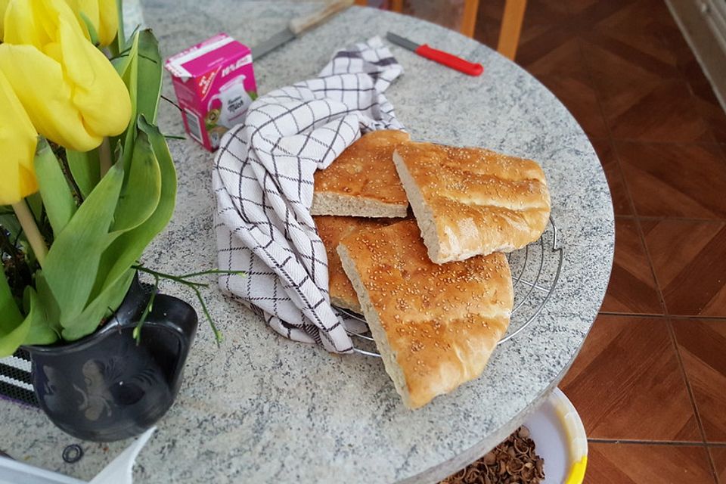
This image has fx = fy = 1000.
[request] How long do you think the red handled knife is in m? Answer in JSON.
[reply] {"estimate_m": 0.17}
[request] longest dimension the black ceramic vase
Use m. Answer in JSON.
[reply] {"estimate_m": 0.19}
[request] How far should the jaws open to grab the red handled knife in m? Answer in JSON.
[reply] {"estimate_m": 0.02}
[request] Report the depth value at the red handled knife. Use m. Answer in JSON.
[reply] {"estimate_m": 1.62}
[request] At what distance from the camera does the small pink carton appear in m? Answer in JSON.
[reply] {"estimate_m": 1.39}
